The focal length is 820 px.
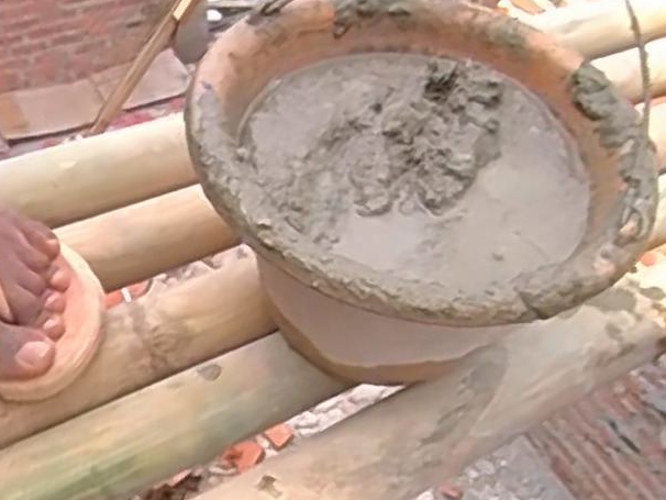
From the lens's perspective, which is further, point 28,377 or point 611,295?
point 611,295

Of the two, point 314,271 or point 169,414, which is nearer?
point 314,271

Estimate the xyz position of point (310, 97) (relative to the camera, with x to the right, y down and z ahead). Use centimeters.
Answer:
(-1.4, -9.2, 49.1)

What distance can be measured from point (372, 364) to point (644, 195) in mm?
182

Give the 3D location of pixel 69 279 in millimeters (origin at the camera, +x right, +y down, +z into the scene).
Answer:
(-166, 19, 516)

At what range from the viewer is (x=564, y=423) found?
2.531 metres

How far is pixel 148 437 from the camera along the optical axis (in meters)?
0.484

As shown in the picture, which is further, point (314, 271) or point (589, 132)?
point (589, 132)

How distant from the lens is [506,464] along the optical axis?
8.915ft

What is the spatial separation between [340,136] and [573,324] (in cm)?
22.2

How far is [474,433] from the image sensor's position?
1.667ft

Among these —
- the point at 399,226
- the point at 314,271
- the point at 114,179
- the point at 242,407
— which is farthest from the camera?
the point at 114,179

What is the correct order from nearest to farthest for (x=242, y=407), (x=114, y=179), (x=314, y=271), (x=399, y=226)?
(x=314, y=271) < (x=399, y=226) < (x=242, y=407) < (x=114, y=179)

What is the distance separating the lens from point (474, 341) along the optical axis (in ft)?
1.549

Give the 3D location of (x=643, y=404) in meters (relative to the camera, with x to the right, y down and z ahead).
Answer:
(0.852, 0.425, 2.243)

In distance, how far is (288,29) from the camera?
0.510 m

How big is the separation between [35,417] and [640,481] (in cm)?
221.6

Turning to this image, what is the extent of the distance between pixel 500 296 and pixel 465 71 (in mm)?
189

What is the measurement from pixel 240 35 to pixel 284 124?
0.199 ft

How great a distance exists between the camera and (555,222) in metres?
0.464

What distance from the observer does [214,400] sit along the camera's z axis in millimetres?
504

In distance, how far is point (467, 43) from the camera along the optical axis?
54.3 centimetres

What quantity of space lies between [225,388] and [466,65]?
0.827 ft
